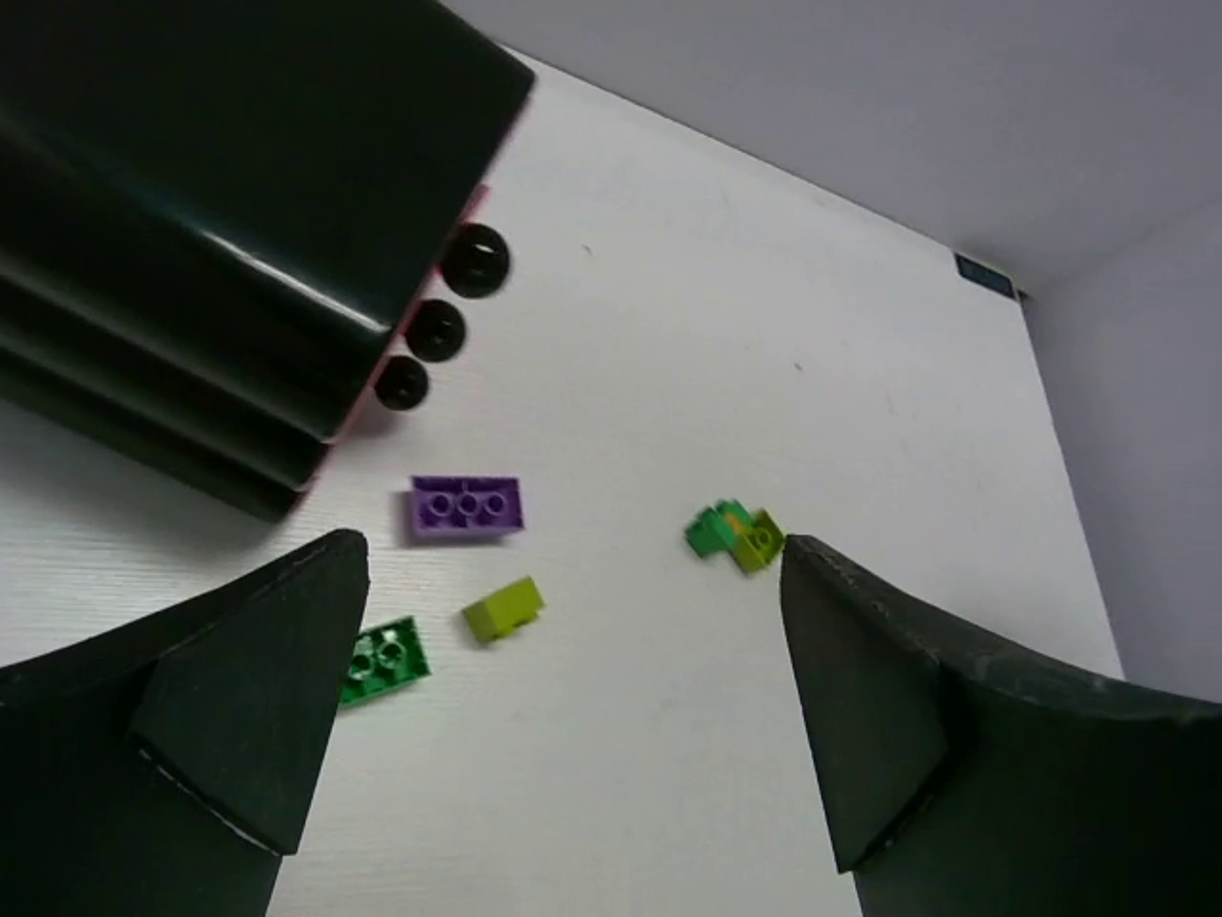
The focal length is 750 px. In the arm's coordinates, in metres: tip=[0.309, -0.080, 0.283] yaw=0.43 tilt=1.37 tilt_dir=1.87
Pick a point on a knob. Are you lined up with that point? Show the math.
Knob: at (436, 331)
Where the gripper would land if lowered straight down: (296, 707)
Offset right in the picture: about 0.015 m
Offset up in the picture: about 0.156 m
Picture right, in the arm's axes = (cos(yaw), sin(yaw)) = (cos(0.43), sin(0.43)) = (0.909, 0.417)
Picture up, in the arm's axes = (-sin(yaw), cos(yaw)) = (-0.417, 0.909)
Move = offset right * picture right + offset up * picture up = 0.015 * (0.909, 0.417) + 0.156 * (-0.417, 0.909) = (-0.051, 0.148) m
New position = tip + move = (0.309, -0.080) + (-0.051, 0.148) = (0.258, 0.068) m
Distance to move = sqrt((-0.051)^2 + 0.148^2) = 0.157 m
Lined up (within 0.02 m)? 0.157 >= 0.02, so no
